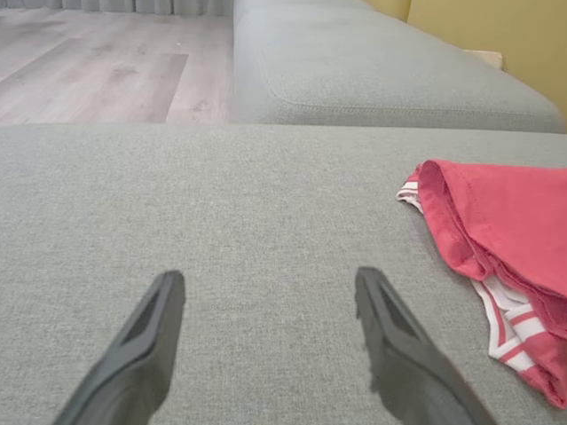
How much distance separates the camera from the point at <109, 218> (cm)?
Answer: About 30.0 cm
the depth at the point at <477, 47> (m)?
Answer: About 1.173 m
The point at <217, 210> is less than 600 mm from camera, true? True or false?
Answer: True
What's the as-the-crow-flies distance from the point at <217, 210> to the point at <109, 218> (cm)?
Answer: About 7.6 cm
